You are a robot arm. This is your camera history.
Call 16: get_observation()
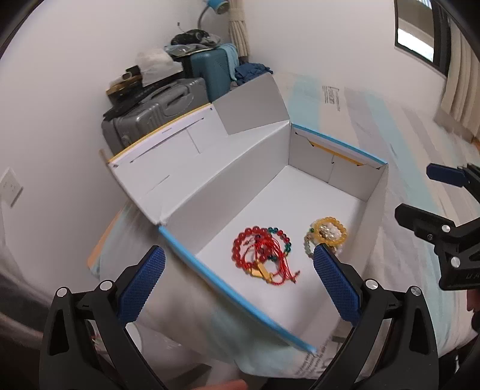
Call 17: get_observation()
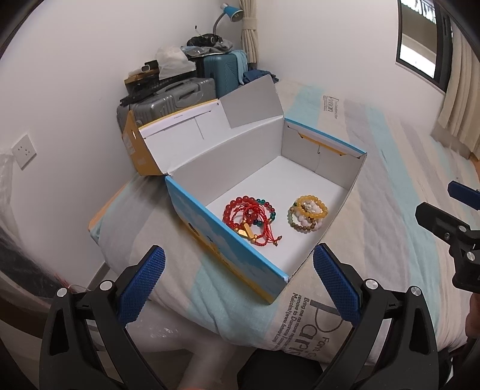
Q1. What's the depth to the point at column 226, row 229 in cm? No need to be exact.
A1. 20 cm

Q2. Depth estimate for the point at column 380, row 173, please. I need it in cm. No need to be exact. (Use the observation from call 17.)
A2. 48 cm

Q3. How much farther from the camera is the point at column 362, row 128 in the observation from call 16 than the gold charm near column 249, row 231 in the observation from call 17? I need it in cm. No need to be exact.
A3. 29 cm

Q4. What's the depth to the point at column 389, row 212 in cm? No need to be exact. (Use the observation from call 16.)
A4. 33 cm

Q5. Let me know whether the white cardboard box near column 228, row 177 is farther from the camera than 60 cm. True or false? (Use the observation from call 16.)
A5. false

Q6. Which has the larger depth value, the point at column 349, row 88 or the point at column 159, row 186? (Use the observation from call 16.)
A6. the point at column 349, row 88

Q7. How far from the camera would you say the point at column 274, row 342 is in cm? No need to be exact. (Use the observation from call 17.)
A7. 22 cm

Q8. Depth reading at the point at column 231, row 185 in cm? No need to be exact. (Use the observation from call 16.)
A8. 31 cm

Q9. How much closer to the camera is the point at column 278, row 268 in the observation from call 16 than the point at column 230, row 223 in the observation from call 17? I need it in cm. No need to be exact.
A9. 5 cm

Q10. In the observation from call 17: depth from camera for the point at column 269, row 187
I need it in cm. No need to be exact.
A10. 42 cm

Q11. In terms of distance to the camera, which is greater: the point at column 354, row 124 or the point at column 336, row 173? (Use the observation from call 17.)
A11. the point at column 354, row 124

